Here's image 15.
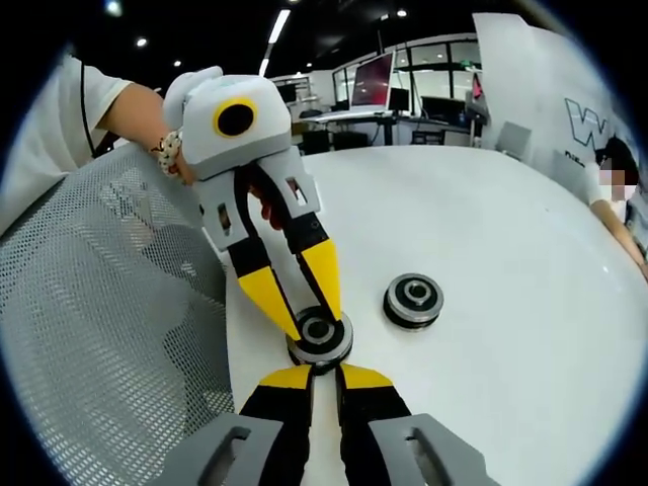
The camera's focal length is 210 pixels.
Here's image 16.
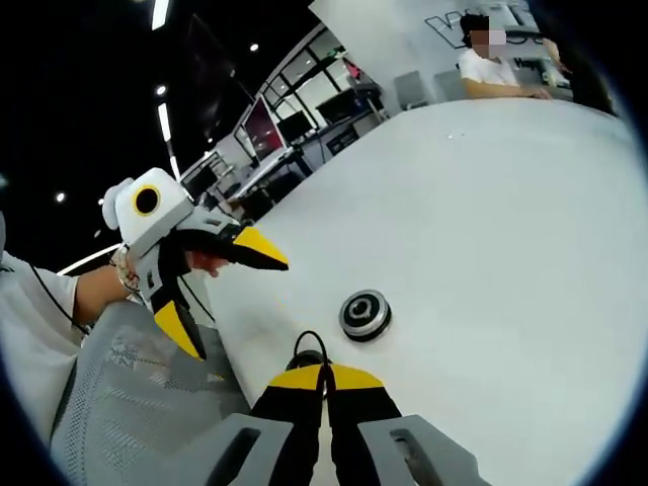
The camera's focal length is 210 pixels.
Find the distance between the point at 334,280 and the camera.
about 9.3 inches

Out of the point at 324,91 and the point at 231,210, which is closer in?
the point at 324,91

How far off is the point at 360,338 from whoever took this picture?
about 6.3 inches

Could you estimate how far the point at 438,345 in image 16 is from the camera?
about 5.0 inches

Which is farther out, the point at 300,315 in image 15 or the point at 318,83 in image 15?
the point at 318,83 in image 15

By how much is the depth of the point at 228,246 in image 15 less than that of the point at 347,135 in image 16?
72.9 inches

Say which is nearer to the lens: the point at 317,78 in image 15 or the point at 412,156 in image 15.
the point at 412,156 in image 15

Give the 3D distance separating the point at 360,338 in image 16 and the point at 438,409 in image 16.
about 3.3 inches

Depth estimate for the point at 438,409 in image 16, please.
about 3.7 inches

